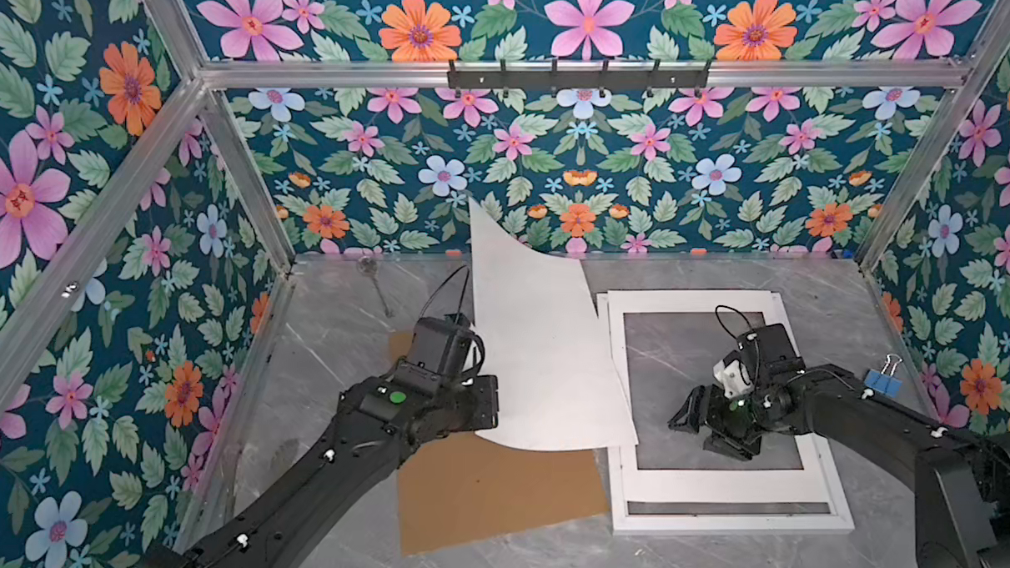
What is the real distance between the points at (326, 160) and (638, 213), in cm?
58.4
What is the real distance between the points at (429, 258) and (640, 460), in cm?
61.0
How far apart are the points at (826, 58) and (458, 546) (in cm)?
92.3
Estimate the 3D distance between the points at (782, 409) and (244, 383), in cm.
89.9
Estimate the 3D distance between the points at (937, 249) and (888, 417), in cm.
63.5
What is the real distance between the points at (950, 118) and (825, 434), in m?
0.661
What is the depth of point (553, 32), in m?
0.908
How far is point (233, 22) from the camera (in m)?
0.892
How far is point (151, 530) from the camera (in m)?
0.866
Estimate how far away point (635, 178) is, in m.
1.123
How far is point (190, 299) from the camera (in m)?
0.964
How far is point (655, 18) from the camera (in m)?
0.893
